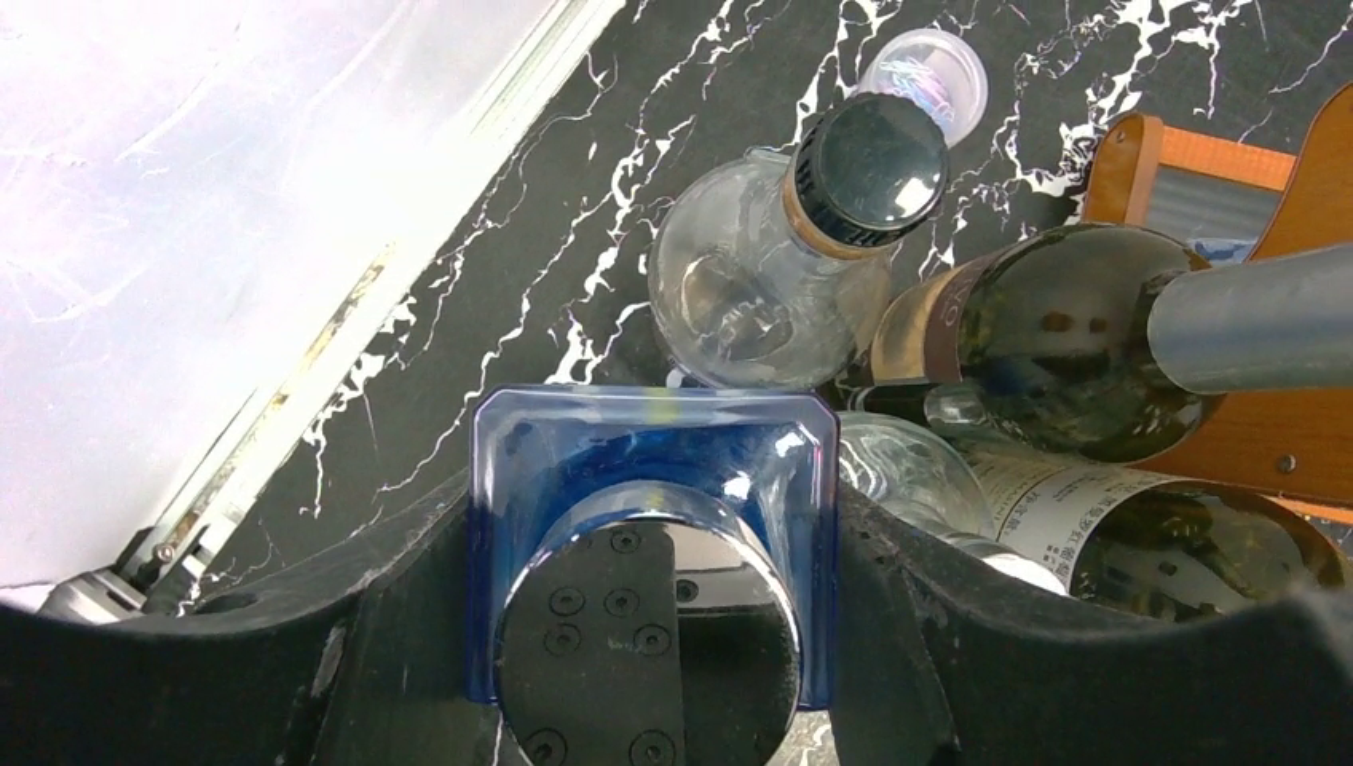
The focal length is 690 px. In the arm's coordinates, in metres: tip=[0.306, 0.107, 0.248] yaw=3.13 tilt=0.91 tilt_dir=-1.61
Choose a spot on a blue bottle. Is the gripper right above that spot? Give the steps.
Blue bottle: pixel (698, 461)
Spot straight below the gripper: (653, 471)
Offset right in the picture: about 0.007 m
Offset up in the picture: about 0.004 m
Picture right, in the arm's axes = (cos(yaw), sin(yaw)) = (cos(3.13), sin(3.13)) = (-1.000, 0.012)
Picture up, in the arm's axes = (-sin(yaw), cos(yaw)) = (-0.012, -1.000)
Move = offset right * picture right + offset up * picture up = 0.007 * (-1.000, 0.012) + 0.004 * (-0.012, -1.000) = (-0.007, -0.004) m
Goal = tip + move = (0.306, 0.107) + (-0.007, -0.004) = (0.299, 0.103) m
Distance to move = sqrt((-0.007)^2 + (-0.004)^2) = 0.008 m
Lined up (within 0.02 m)? 0.008 < 0.02, so yes
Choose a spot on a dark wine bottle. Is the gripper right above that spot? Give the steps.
Dark wine bottle: pixel (1072, 343)
Spot straight below the gripper: (653, 471)
Offset right in the picture: about 0.114 m
Offset up in the picture: about 0.031 m
Picture right, in the arm's axes = (cos(yaw), sin(yaw)) = (cos(3.13), sin(3.13)) = (-1.000, 0.012)
Picture up, in the arm's axes = (-sin(yaw), cos(yaw)) = (-0.012, -1.000)
Move = offset right * picture right + offset up * picture up = 0.114 * (-1.000, 0.012) + 0.031 * (-0.012, -1.000) = (-0.114, -0.030) m
Goal = tip + move = (0.306, 0.107) + (-0.114, -0.030) = (0.192, 0.077) m
Distance to move = sqrt((-0.114)^2 + (-0.030)^2) = 0.118 m
Lined up (within 0.02 m)? 0.118 >= 0.02, so no
